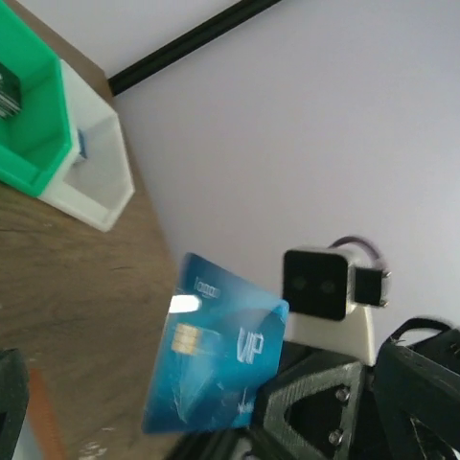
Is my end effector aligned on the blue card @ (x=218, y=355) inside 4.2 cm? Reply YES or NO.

YES

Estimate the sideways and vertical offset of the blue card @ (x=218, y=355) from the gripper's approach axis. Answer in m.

right 0.006 m and down 0.021 m

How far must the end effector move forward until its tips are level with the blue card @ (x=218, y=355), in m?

0.028 m

